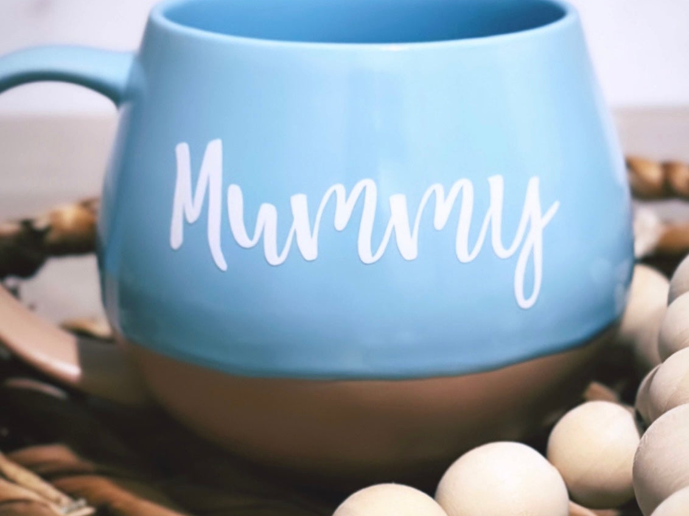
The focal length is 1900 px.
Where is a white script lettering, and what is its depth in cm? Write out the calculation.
Pixel: (366, 223)
Edges: (173, 202), (540, 237)
Apparent size = √((540 − 173)² + (237 − 202)²) = 369 px
Real size ≈ 7.2 cm
Distance = focal length × real size ÷ apparent size = 1900 × 7.2 ÷ 369 = 37.1 cm
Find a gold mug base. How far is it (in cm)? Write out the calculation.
Pixel: (364, 411)
Edges: (167, 411), (585, 381)
Apparent size = √((585 − 167)² + (411 − 381)²) = 419 px
Real size ≈ 8.5 cm
Distance = focal length × real size ÷ apparent size = 1900 × 8.5 ÷ 419 = 38.5 cm
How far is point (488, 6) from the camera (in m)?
0.45
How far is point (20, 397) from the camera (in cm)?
45.6
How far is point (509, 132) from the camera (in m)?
0.38
